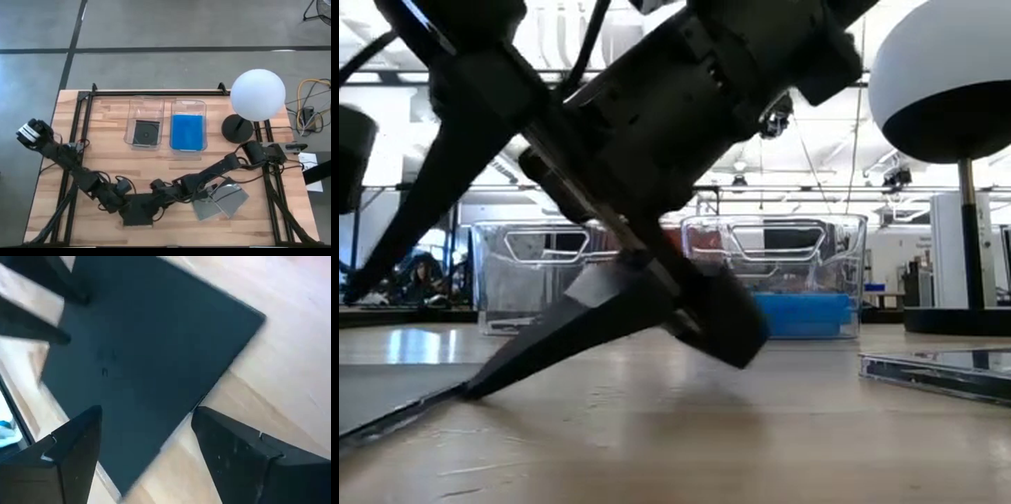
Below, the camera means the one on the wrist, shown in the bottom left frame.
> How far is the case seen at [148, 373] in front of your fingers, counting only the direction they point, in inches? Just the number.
0.6
